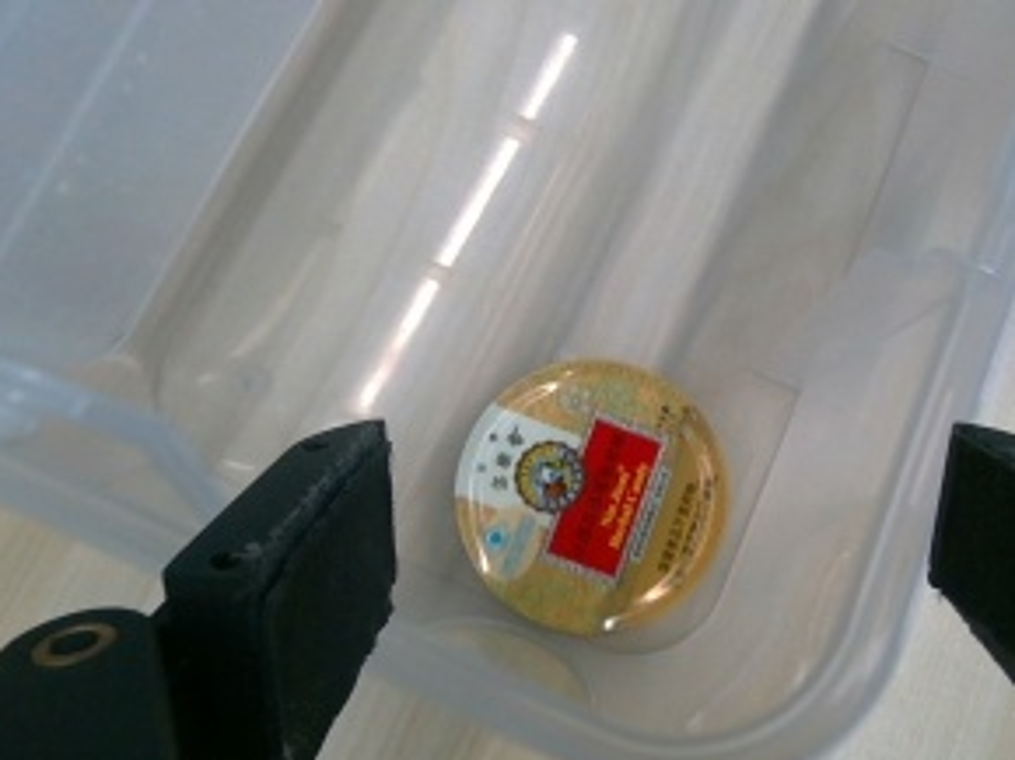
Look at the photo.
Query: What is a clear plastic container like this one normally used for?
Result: It is normally used for storing and organising things.
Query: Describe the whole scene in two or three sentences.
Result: A round gold tin with a red label lies near one corner of a clear plastic container. The container rests on a pale surface that looks like wood. Two black gripper fingers show at the left and right edges of the view.
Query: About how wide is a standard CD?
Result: About 12 centimetres
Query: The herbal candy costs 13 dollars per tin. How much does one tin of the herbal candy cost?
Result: One tin of the herbal candy costs 13 dollars.
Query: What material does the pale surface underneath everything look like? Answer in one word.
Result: Wood
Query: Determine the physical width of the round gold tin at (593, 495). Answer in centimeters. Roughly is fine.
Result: 7 cm
